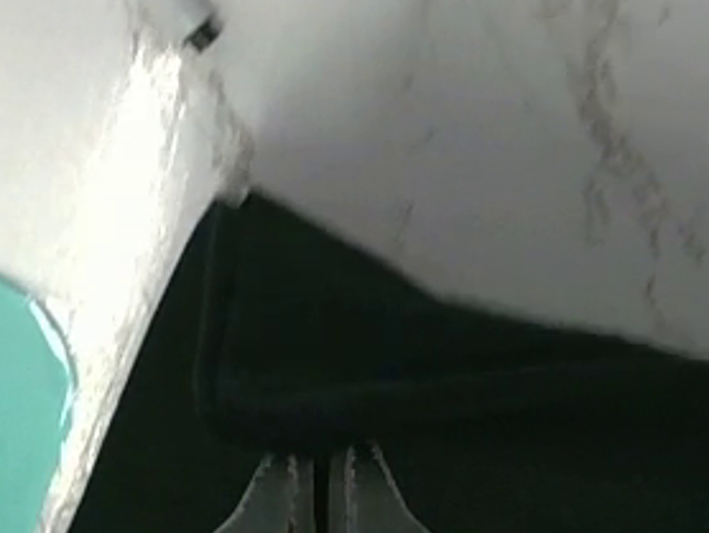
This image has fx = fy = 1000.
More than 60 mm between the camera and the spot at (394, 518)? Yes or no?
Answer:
yes
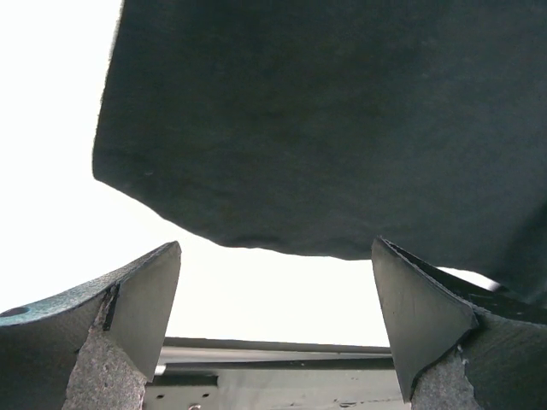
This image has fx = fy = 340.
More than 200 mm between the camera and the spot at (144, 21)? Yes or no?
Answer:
no
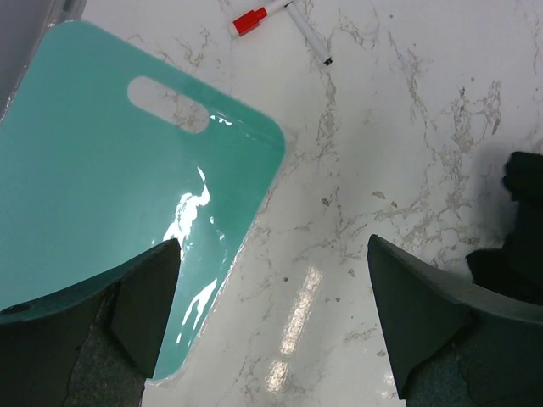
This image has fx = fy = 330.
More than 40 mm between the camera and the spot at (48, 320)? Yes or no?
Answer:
yes
